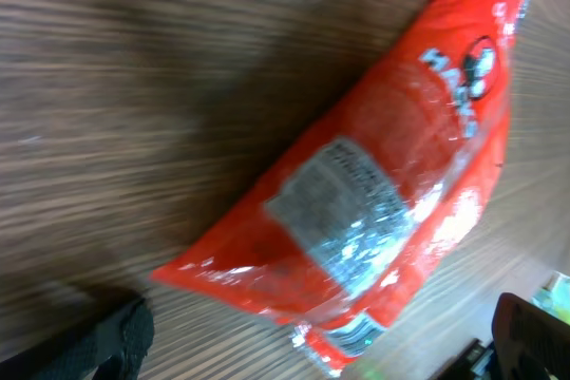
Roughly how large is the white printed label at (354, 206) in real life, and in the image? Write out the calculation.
True span ≈ 3.1 cm
Endpoints: (308, 253), (385, 176)
Span in pixels = √((385 − 308)² + (253 − 176)²) = 109 px
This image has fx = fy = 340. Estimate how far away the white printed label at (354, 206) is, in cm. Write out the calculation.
Distance from the camera = focal length × true span / span in pixels = 340 × 3.1 / 109 = 9.7 cm
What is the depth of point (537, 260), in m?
0.48
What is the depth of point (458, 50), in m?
0.10
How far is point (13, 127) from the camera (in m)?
0.06
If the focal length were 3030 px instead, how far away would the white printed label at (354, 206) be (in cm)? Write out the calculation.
Distance from the camera = focal length × true span / span in pixels = 3030 × 3.1 / 109 = 86.2 cm
